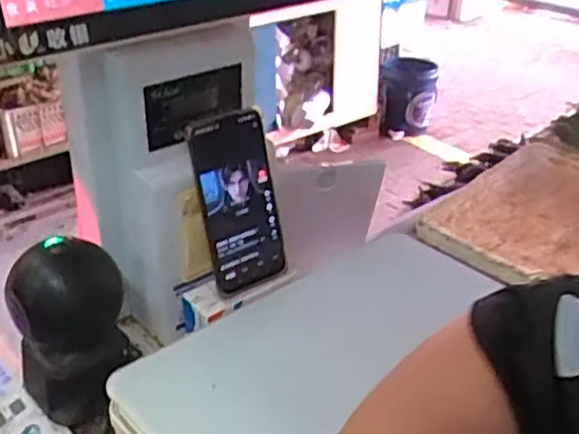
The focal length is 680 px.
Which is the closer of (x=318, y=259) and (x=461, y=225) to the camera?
(x=318, y=259)

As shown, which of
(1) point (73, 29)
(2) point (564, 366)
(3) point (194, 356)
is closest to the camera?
(2) point (564, 366)

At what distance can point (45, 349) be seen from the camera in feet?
1.885

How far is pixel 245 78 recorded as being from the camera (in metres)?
0.637

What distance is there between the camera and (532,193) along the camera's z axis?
1.120 metres

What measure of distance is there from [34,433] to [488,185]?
31.35 inches

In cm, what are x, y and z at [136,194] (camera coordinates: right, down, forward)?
(-13.8, -2.0, 60.8)

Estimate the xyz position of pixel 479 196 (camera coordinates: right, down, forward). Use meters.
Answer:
(0.304, -0.033, 1.108)

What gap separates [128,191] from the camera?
2.002 ft

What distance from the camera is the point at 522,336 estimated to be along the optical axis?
1.089 feet

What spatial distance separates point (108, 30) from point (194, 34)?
0.086 m

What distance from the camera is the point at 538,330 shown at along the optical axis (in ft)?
1.074

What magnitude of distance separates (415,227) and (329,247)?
0.272 metres

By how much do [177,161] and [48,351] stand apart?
0.198 m

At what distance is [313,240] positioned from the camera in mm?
812

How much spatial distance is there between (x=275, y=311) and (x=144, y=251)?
0.154 meters

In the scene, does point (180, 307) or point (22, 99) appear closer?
point (180, 307)

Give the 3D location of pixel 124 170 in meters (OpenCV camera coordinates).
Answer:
(-0.145, -0.040, 0.593)

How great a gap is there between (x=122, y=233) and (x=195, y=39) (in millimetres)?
203

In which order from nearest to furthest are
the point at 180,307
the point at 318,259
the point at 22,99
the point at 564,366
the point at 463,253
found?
1. the point at 564,366
2. the point at 180,307
3. the point at 318,259
4. the point at 463,253
5. the point at 22,99

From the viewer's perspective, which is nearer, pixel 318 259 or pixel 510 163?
pixel 318 259

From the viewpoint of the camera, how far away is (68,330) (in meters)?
0.580

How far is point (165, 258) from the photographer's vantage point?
0.667 metres
